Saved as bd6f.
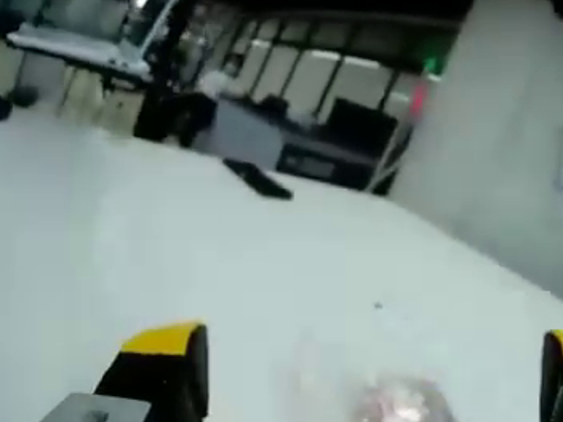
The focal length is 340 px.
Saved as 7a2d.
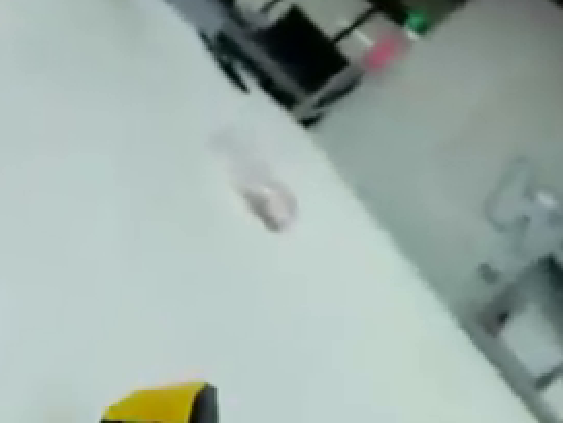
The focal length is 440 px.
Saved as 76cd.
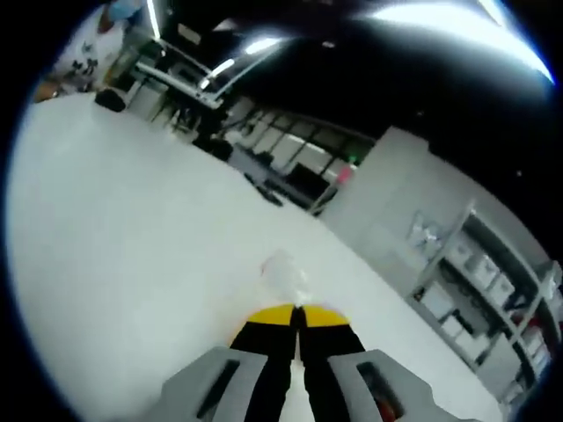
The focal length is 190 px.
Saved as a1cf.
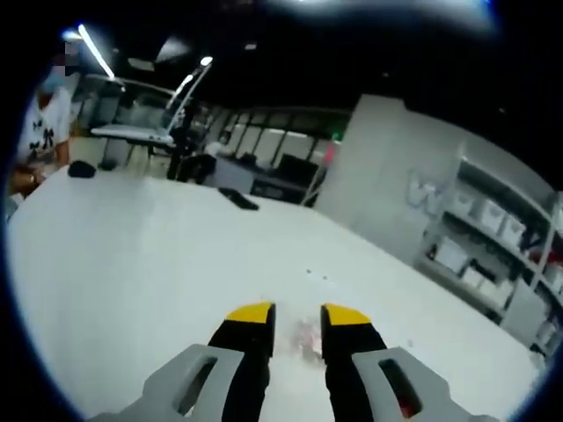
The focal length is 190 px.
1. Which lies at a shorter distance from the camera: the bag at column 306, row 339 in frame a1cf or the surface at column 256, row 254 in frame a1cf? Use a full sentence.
From the camera's viewpoint, the closer of the bag at column 306, row 339 in frame a1cf and the surface at column 256, row 254 in frame a1cf is the bag at column 306, row 339 in frame a1cf.
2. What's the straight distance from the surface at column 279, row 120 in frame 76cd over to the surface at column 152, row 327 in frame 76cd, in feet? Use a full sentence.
Measured point to point, the surface at column 279, row 120 in frame 76cd and the surface at column 152, row 327 in frame 76cd are 18.0 ft apart.
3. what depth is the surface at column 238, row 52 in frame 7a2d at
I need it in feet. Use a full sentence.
The surface at column 238, row 52 in frame 7a2d is at a depth of 7.9 ft.
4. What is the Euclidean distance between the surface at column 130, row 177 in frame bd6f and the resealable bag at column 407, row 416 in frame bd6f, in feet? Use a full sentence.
The vector from the surface at column 130, row 177 in frame bd6f to the resealable bag at column 407, row 416 in frame bd6f has a length of 1.4 ft.
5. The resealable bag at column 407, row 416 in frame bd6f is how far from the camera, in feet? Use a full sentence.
The camera's distance to the resealable bag at column 407, row 416 in frame bd6f comes out to 0.7 ft.
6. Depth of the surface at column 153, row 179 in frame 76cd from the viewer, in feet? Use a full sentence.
The camera is separated from the surface at column 153, row 179 in frame 76cd by 0.6 ft.
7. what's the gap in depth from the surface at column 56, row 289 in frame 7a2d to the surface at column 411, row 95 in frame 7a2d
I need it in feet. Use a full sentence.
How much farther the surface at column 411, row 95 in frame 7a2d is than the surface at column 56, row 289 in frame 7a2d from the camera: 8.8 ft.
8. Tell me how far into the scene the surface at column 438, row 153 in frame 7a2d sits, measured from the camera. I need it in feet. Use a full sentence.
The surface at column 438, row 153 in frame 7a2d has a depth from the camera of 9.2 ft.
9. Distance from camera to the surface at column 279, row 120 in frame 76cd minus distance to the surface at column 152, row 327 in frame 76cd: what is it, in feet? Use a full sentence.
The range offset of the surface at column 279, row 120 in frame 76cd beyond the surface at column 152, row 327 in frame 76cd is 15.4 ft.
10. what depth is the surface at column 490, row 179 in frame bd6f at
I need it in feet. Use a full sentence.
The camera is separated from the surface at column 490, row 179 in frame bd6f by 7.1 ft.
